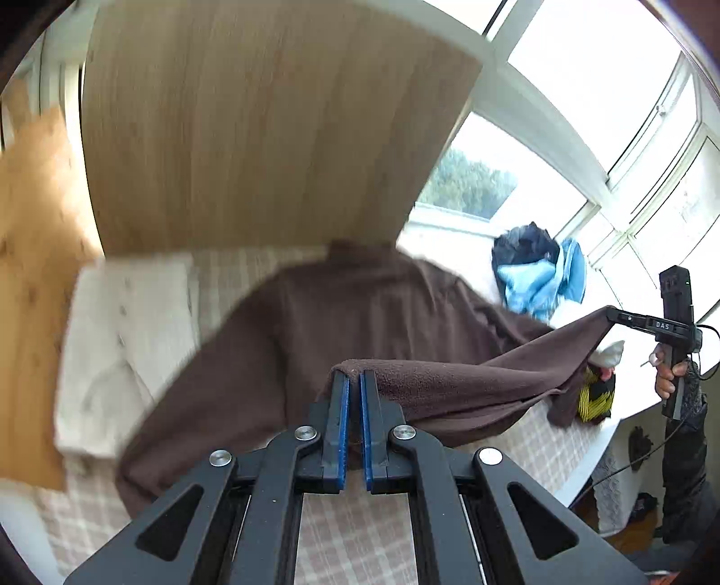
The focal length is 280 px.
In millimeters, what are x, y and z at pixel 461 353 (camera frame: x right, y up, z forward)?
(180, -84, 446)

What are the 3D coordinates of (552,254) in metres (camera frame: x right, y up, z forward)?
(0.561, 0.140, 0.637)

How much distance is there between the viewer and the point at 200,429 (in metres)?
0.244

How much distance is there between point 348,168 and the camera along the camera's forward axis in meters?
0.388

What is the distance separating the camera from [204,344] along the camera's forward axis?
0.995 ft

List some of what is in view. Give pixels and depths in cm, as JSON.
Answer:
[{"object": "wooden panel", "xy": [252, 122], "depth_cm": 27.9}, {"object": "table", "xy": [356, 531], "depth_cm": 25.9}, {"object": "brown sweater", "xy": [374, 315], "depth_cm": 42.6}]

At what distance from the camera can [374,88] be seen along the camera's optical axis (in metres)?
0.292

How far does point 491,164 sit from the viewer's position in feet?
1.939

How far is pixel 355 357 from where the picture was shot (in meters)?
0.374

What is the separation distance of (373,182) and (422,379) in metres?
0.357

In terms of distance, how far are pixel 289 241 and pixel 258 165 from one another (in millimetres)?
153

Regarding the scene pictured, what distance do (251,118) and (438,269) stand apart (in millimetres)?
437

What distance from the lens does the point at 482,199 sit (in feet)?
2.317

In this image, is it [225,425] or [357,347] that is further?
[357,347]

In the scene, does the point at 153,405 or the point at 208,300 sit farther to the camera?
the point at 208,300

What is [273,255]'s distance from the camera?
45.7cm

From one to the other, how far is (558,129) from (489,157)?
0.704 feet
